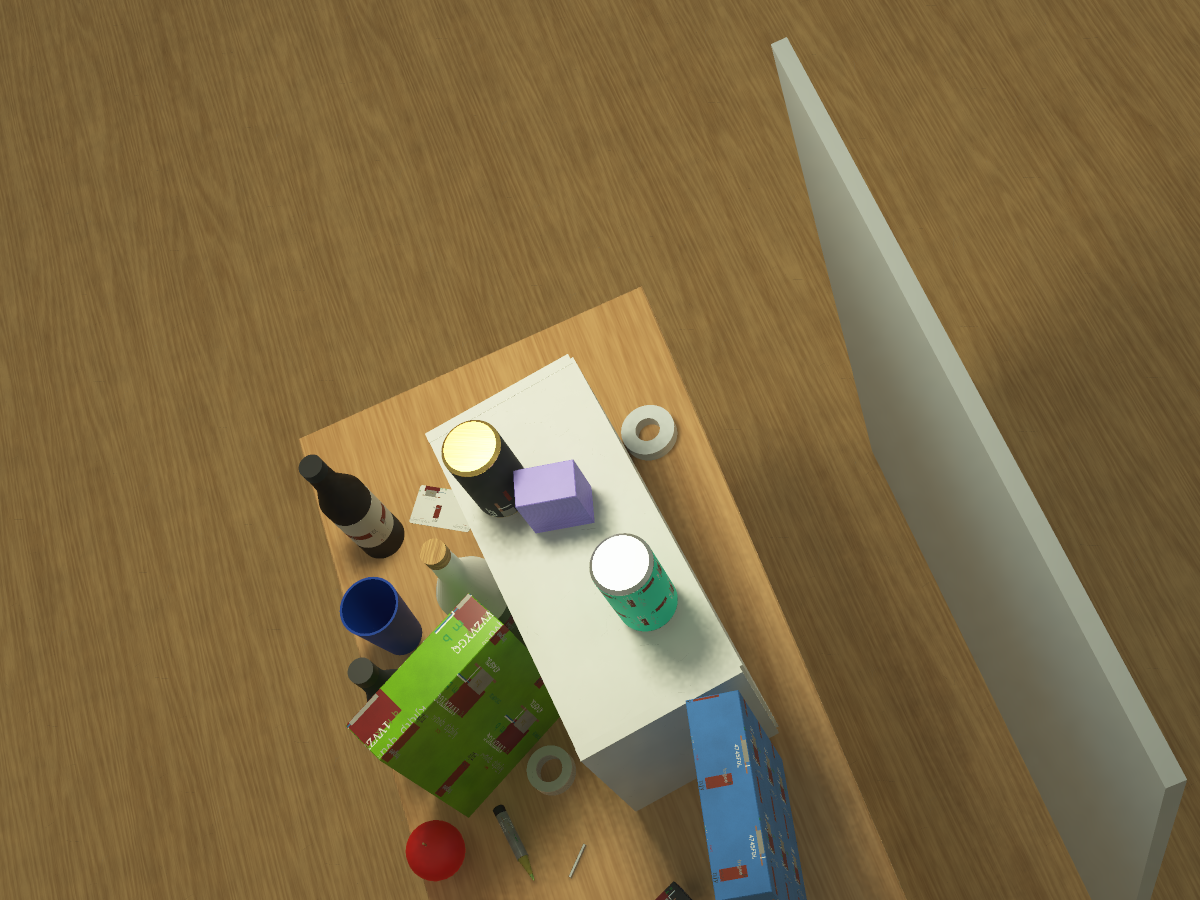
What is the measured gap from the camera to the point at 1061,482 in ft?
8.947

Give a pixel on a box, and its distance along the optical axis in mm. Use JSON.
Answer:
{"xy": [459, 709], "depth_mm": 1715}

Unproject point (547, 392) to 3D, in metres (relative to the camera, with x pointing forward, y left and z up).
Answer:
(1.829, 0.060, 0.066)

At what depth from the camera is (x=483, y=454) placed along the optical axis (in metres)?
1.675

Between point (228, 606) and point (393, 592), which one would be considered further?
point (228, 606)

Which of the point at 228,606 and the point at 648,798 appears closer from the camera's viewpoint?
the point at 648,798

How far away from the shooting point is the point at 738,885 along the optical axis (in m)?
1.503

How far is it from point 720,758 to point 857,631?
3.923 ft

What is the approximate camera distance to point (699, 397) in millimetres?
2971

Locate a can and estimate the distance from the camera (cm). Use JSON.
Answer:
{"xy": [633, 582], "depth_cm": 157.2}

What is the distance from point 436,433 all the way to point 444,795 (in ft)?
1.351

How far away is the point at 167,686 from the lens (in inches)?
118.23

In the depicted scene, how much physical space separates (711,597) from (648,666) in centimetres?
29.1

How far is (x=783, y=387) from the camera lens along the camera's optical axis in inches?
115.57

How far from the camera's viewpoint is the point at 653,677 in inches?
65.18

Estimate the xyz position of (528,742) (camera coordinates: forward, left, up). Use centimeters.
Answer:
(189.8, 8.5, -34.7)

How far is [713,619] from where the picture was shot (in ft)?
5.463

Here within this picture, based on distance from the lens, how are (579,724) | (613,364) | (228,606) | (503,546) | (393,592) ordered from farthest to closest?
(228,606)
(613,364)
(393,592)
(503,546)
(579,724)

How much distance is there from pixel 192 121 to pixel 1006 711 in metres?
2.213
